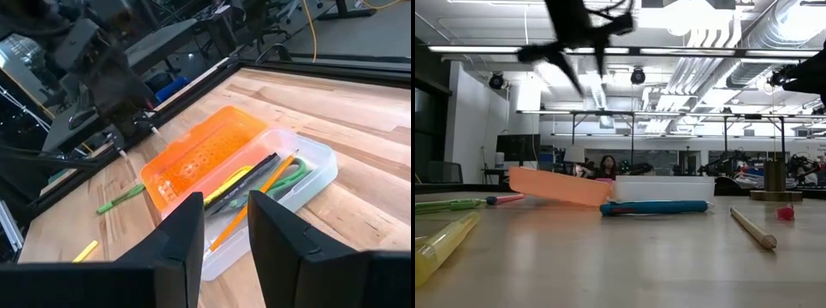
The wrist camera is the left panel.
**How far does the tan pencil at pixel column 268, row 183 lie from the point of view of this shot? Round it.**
around 0.36 m

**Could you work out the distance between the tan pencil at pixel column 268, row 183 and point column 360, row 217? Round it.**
around 0.11 m

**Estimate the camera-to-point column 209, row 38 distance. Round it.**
around 3.48 m

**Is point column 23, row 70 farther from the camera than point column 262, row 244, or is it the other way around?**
point column 23, row 70

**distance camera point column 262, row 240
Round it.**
around 0.08 m

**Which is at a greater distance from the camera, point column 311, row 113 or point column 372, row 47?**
point column 372, row 47

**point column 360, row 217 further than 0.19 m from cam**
yes

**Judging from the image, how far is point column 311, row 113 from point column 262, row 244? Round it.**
around 0.42 m

